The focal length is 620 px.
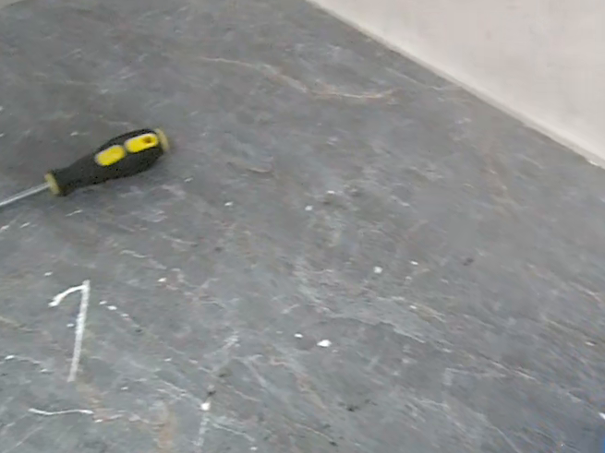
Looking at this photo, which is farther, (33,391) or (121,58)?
(121,58)

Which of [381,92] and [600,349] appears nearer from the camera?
[600,349]

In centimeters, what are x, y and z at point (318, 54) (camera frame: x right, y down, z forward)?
(1.7, -14.9, 59.4)

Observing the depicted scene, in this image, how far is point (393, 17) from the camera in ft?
2.080

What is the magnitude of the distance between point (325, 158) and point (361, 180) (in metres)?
0.036

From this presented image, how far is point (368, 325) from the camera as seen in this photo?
1.236 feet

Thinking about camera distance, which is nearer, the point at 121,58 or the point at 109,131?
the point at 109,131

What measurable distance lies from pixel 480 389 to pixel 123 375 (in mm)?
202

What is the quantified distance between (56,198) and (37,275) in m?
0.067

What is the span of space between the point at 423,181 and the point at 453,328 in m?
0.133

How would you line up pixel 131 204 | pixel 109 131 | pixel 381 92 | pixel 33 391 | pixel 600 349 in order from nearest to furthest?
pixel 33 391 → pixel 600 349 → pixel 131 204 → pixel 109 131 → pixel 381 92

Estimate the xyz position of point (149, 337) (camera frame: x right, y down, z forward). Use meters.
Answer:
(-0.088, 0.062, 0.368)

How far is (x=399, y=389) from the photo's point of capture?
345 millimetres

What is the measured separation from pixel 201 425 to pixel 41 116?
0.296m

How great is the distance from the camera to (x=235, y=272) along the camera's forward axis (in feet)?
1.328

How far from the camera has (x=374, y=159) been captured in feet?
1.606

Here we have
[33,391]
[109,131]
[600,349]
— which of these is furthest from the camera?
[109,131]

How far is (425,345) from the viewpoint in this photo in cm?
36.7

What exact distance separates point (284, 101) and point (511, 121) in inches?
7.70

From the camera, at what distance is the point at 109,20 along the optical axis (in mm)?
620

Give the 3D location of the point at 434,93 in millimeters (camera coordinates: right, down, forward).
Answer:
(120, -110, 556)

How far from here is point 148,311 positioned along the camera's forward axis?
0.381 meters

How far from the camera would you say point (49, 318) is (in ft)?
1.233
